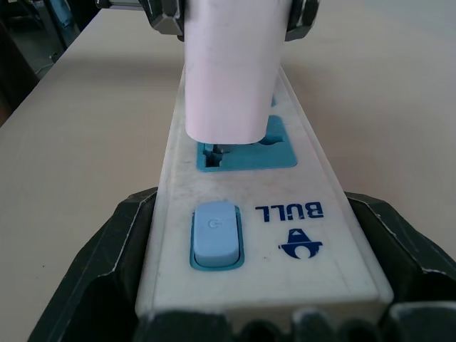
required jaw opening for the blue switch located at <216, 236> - 0.4 inches
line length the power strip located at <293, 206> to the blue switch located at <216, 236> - 0.9 inches
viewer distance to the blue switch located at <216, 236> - 2.7 inches
